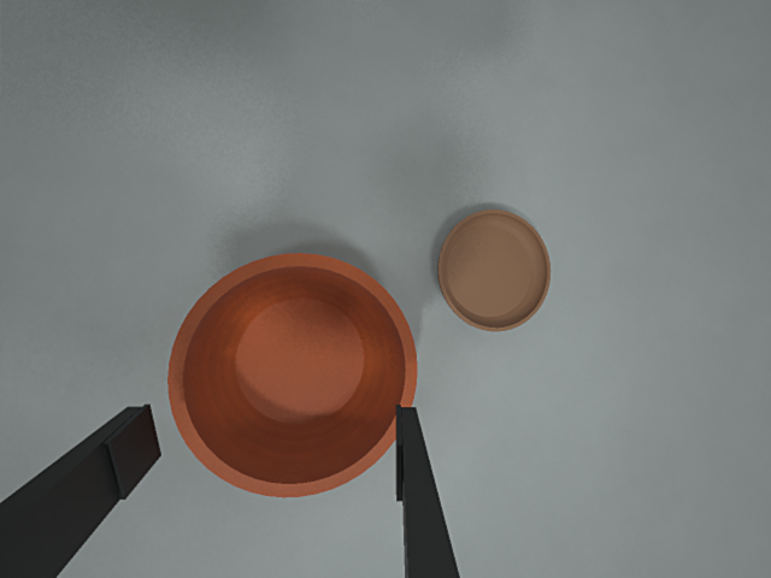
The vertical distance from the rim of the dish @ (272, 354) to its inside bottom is 2.6 centimeters.
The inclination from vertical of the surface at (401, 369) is 9°.
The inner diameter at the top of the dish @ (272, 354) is 7.3 centimeters.
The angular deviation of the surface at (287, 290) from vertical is 40°.
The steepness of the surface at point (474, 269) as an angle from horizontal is 0°.
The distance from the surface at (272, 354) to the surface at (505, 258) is 11.1 centimeters.
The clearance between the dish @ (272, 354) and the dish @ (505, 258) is 2.7 centimeters.
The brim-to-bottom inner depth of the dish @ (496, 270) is 0.6 centimeters.
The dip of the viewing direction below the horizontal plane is 78°.
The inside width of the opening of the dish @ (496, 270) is 5.1 centimeters.
